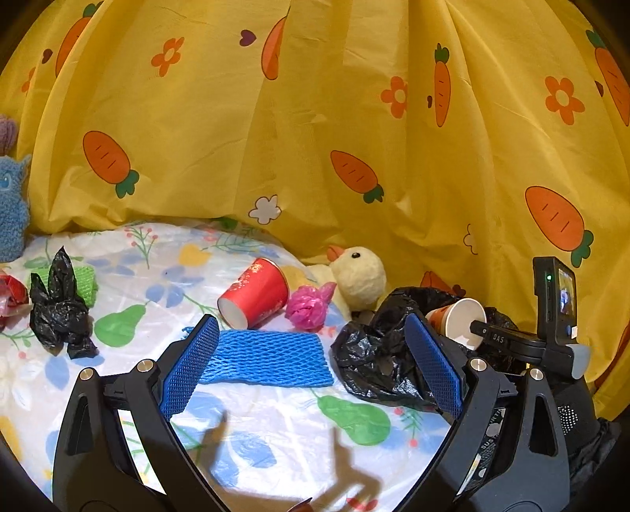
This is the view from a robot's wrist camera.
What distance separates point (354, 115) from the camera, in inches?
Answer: It's 17.4 in away.
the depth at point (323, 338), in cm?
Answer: The depth is 31.6 cm.
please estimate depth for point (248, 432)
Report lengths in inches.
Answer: Approximately 6.4 in.
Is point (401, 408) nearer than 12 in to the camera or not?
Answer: Yes.
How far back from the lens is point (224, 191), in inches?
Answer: It's roughly 15.8 in from the lens.
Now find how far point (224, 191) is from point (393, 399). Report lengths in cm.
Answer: Somewhere around 41.1 cm.
